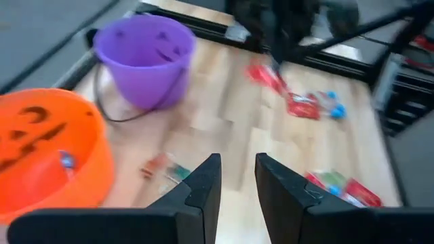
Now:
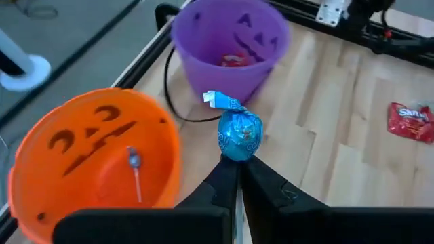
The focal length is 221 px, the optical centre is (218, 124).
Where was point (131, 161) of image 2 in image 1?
[64, 162]
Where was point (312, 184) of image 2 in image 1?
[231, 161]
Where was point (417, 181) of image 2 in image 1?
[311, 147]
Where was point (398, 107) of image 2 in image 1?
[293, 96]
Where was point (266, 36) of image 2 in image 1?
[181, 47]
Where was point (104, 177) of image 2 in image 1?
[34, 181]
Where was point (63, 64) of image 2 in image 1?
out of view
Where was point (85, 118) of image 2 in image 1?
[10, 120]
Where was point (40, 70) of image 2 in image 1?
out of view
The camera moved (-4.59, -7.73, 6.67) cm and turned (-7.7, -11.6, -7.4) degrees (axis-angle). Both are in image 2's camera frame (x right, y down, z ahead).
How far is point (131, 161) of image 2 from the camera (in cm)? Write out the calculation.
In image 1: (64, 162)
Lens distortion: small
Without the rotation = (64, 162) rotated by (7.7, 11.6, 7.4) degrees = (122, 114)
Parallax in y = 114 − 161 = -47 px
Pixels from centre = 114 − 124 = -10 px
Depth = (focal length × move down − pixels from centre × move ahead) ÷ parallax = (221 × (-7.73) − (-10) × 6.67) ÷ (-47) = (-1708.33 − (-66.7)) ÷ (-47) = -1641.63 ÷ (-47) = 34.9 cm
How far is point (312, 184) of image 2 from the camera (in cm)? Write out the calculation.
In image 1: (231, 161)
Lens distortion: small
Without the rotation = (231, 161) rotated by (7.7, 11.6, 7.4) degrees = (273, 136)
Parallax in y = 136 − 184 = -48 px
Pixels from centre = 136 − 124 = 12 px
Depth = (focal length × move down − pixels from centre × move ahead) ÷ parallax = (221 × (-7.73) − 12 × 6.67) ÷ (-48) = (-1708.33 − 80.04) ÷ (-48) = -1788.37 ÷ (-48) = 37.3 cm
